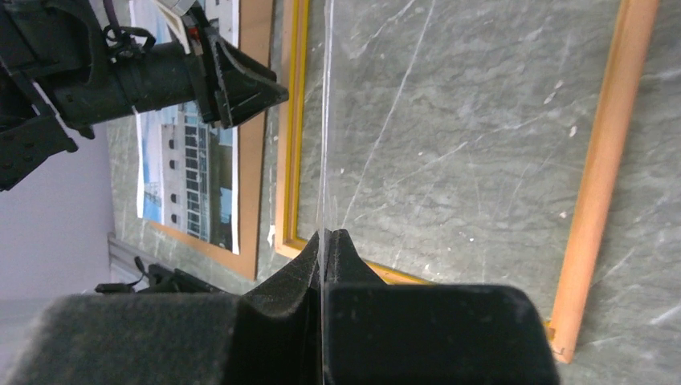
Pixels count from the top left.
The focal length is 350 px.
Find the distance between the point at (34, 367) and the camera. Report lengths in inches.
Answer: I'd say 1.1 in.
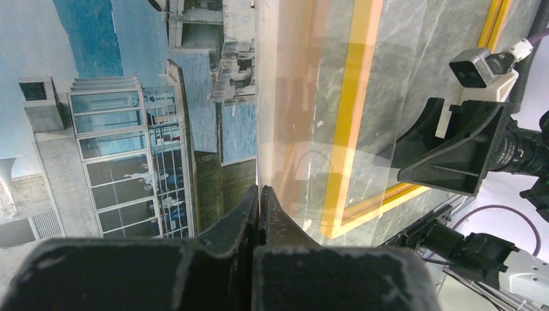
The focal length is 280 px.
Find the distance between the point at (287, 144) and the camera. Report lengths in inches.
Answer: I'd say 10.3 in.
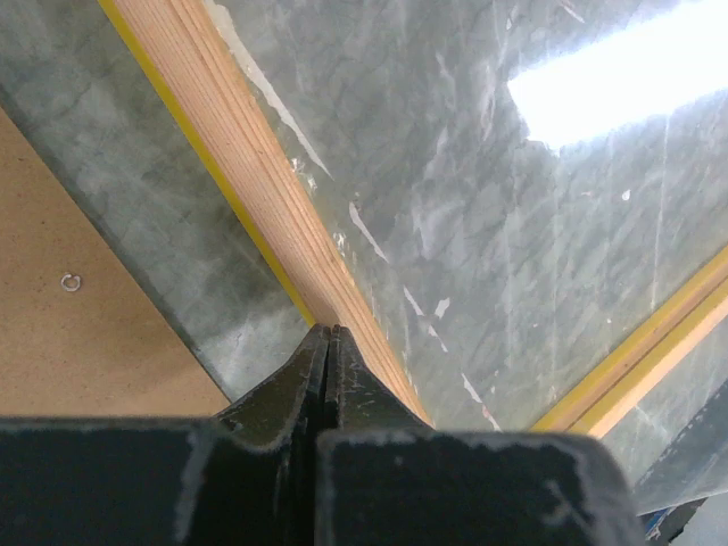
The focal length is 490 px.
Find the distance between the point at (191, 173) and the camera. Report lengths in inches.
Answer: I'd say 5.3 in.
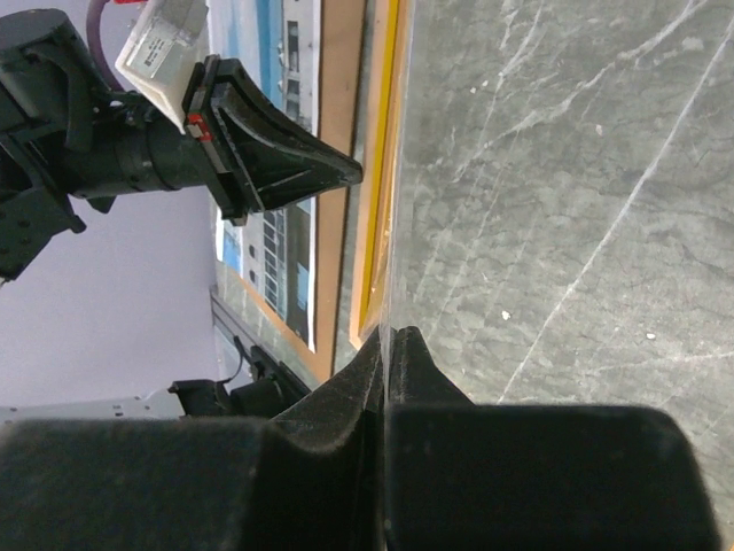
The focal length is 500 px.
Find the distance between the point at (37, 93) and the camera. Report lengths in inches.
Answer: I'd say 12.4 in.
